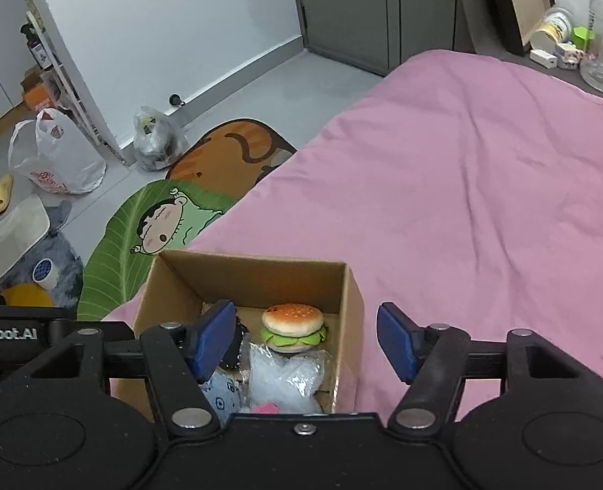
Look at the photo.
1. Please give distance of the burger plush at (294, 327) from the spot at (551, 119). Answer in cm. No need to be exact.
43 centimeters.
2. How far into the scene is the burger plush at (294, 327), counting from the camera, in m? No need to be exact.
0.28 meters.
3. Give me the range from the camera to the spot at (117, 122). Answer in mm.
1164 millimeters.
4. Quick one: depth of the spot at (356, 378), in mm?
282 millimeters.
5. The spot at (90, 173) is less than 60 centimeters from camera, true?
No.
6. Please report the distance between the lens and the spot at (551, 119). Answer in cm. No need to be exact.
42 centimeters.
